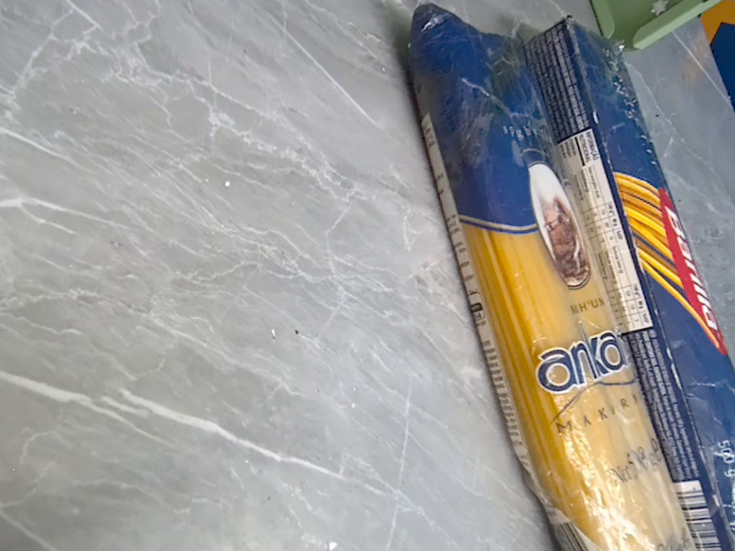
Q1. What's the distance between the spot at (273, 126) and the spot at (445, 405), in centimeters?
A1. 12.8cm

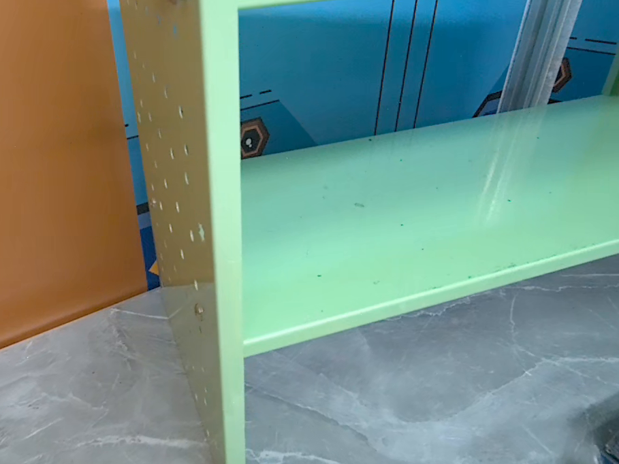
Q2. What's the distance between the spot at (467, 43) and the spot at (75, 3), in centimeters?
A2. 50.3cm

